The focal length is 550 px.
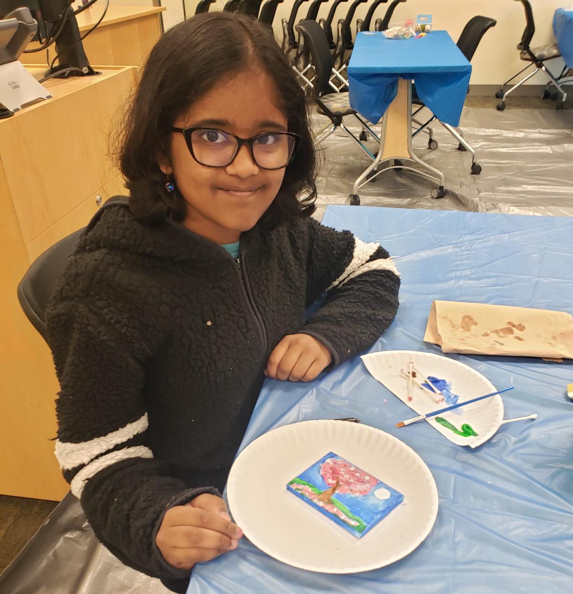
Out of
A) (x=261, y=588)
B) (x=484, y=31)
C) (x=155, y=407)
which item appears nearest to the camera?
(x=261, y=588)

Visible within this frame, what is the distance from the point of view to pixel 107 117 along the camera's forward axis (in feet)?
5.33

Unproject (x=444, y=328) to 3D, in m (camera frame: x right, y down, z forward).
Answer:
(0.27, 0.05, 0.93)

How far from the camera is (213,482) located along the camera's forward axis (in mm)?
924

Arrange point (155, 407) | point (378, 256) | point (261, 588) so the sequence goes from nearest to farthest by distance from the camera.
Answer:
point (261, 588)
point (155, 407)
point (378, 256)

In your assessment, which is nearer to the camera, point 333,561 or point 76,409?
point 333,561

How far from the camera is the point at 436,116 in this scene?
10.2 feet

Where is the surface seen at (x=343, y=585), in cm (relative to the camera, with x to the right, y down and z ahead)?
(6, 28, 54)

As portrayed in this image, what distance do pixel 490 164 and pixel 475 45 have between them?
2.73ft

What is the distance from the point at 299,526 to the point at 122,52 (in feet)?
8.77

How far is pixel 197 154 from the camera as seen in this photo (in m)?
0.73

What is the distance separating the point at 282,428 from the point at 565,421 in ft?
1.27

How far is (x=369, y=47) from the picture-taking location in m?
3.52

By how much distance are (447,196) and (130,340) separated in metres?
2.79

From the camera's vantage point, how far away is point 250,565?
1.82ft

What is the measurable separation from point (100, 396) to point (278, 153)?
1.36 ft

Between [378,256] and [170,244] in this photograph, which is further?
[378,256]

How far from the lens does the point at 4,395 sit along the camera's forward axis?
4.58ft

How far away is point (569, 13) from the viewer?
4324mm

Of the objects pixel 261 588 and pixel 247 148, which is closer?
pixel 261 588

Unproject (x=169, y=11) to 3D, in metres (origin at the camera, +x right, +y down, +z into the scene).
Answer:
(-1.17, -2.86, 5.46)

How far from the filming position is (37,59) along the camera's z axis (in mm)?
2125

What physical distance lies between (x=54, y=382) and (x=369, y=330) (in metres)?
0.85
